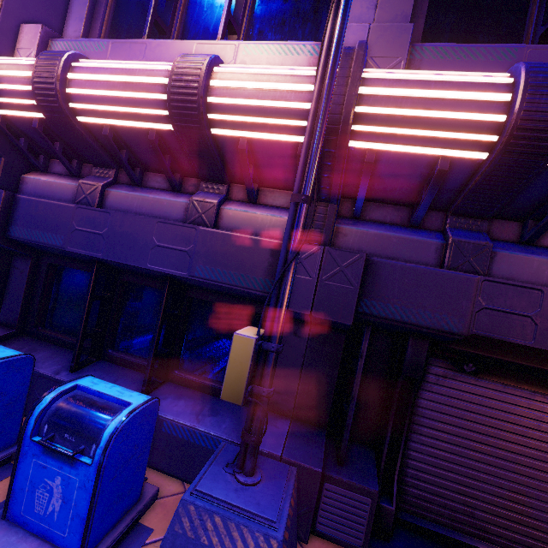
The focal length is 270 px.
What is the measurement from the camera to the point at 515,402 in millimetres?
3064

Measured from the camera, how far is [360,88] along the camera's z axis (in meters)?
2.48

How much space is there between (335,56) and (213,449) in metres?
4.01

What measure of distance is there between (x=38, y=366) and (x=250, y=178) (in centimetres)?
392

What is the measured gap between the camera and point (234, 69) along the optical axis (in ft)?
9.12

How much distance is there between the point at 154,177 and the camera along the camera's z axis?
13.3 ft

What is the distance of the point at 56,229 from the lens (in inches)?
151

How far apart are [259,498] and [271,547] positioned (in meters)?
0.26

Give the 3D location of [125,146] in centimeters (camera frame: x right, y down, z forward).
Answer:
(-200, -171, 369)

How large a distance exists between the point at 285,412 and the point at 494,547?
2643mm

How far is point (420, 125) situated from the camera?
2.43m

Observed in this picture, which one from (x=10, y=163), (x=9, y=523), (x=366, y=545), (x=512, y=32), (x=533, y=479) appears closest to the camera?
(x=9, y=523)

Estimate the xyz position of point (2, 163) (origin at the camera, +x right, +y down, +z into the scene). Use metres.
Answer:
(-4.10, -1.66, 4.14)

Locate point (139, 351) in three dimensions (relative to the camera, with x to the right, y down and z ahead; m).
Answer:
(-2.09, 1.20, 4.24)

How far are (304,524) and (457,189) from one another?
12.4ft

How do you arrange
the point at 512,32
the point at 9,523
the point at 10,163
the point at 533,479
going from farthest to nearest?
the point at 10,163 → the point at 512,32 → the point at 533,479 → the point at 9,523

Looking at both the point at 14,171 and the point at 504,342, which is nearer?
the point at 504,342

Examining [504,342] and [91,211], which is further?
[91,211]

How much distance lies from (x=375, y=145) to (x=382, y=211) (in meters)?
0.94

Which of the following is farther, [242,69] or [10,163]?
[10,163]

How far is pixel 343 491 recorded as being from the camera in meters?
2.84

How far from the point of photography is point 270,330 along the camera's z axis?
210 cm

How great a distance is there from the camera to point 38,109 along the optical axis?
138 inches
